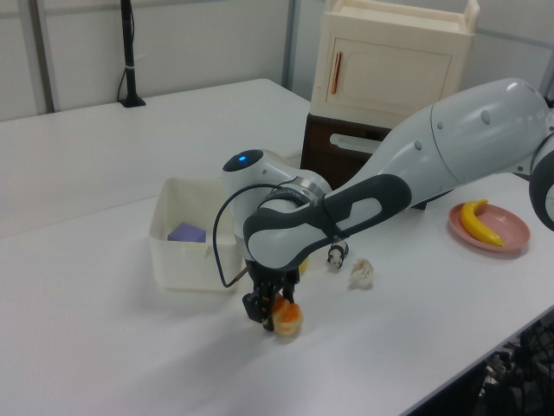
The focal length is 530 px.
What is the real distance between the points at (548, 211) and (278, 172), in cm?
38.5
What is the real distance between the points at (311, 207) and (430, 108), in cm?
19.3
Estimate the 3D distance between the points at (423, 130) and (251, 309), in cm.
46.4
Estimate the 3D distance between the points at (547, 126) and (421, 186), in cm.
15.1
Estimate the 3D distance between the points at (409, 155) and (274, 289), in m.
0.409
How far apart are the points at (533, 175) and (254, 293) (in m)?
0.521
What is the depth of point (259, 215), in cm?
74.4
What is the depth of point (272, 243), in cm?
72.4
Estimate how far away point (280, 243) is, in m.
0.721
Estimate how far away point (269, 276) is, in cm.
91.4
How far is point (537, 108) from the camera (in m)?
0.580
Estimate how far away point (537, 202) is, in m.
0.550
